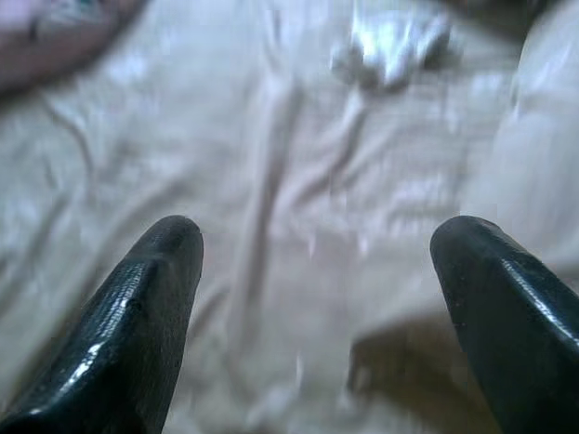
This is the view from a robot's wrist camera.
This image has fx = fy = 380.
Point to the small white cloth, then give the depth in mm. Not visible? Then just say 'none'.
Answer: (x=387, y=46), 575 mm
